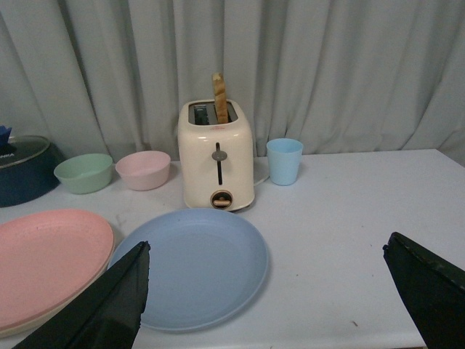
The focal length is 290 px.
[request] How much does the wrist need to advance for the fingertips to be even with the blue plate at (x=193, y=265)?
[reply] 23.4 cm
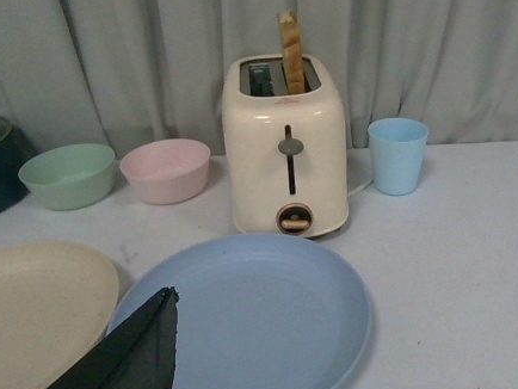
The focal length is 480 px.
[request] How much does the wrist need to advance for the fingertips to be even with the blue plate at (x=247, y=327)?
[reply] 23.3 cm
